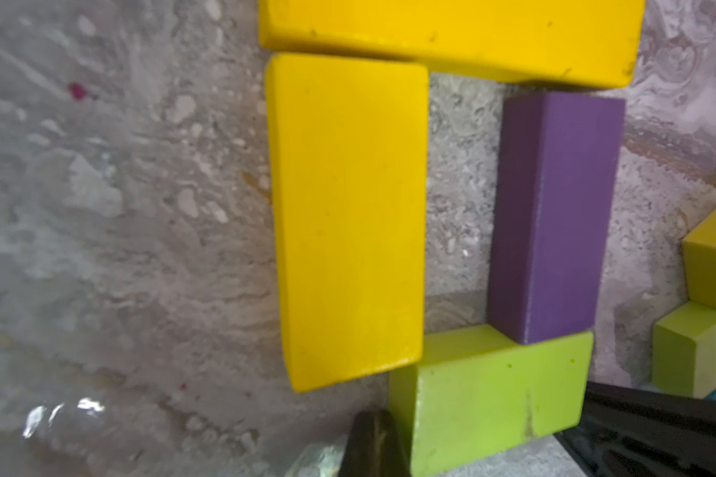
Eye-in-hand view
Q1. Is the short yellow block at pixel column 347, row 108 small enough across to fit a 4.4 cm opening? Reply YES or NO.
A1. YES.

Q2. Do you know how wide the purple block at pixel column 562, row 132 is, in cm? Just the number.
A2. 3.1

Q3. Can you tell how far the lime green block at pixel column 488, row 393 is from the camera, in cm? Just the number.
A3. 9.2

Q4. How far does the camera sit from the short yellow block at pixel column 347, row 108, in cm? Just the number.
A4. 6.5

